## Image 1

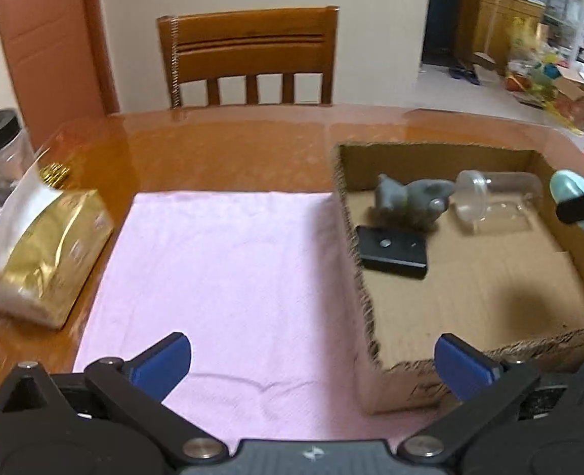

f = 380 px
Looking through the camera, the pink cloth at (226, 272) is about 33.4 centimeters away.
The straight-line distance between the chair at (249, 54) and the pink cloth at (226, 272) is 57.7 centimeters.
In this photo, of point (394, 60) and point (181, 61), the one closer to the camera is point (181, 61).
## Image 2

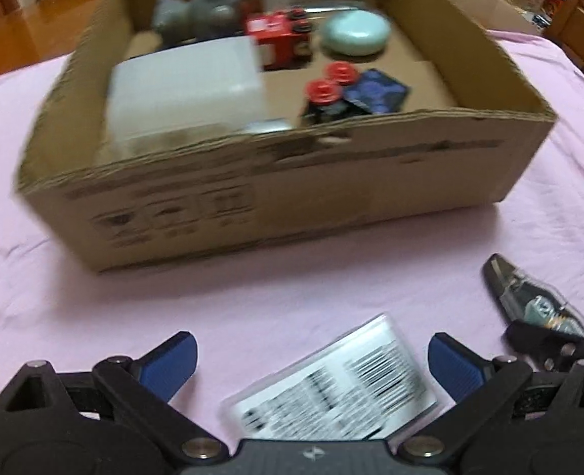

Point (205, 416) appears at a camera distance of 15.1 centimeters.
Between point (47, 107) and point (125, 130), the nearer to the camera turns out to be point (47, 107).
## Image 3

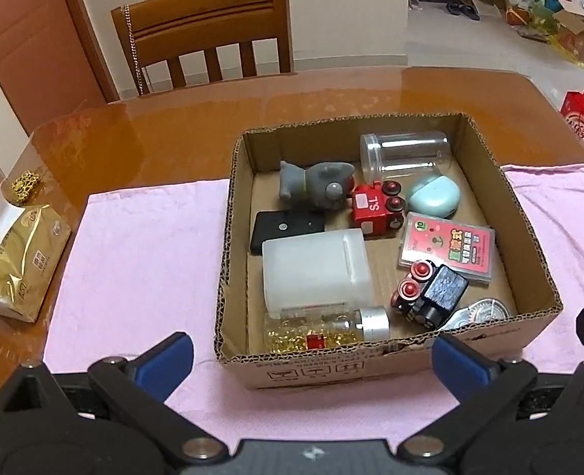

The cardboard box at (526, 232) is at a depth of 26.6 centimeters.
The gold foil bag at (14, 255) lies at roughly 33.5 centimeters from the camera.
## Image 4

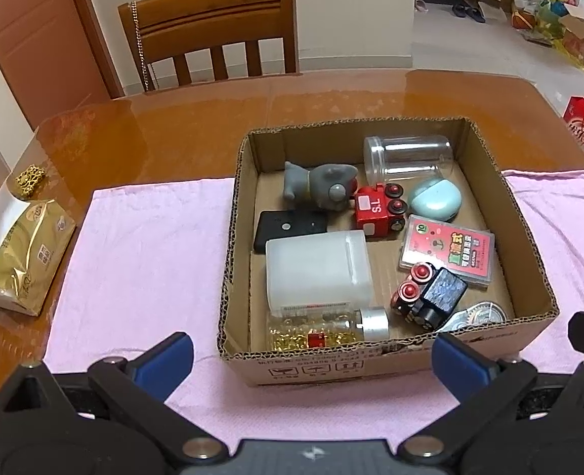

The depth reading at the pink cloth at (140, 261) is 38.5 centimeters.
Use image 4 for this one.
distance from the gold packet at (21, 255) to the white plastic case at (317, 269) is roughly 32.5 centimeters
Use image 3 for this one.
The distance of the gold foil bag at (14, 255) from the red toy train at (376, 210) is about 38.7 centimeters.
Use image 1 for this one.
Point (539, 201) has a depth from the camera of 36.4 centimeters.
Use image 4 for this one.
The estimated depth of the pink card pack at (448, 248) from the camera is 32.2 centimeters.
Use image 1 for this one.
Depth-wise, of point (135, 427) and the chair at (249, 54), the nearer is point (135, 427).
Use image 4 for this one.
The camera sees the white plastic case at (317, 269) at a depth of 29.1 centimeters.
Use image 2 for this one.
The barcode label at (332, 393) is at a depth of 14.8 centimeters.
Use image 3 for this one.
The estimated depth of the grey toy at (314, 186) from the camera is 34.6 centimeters.
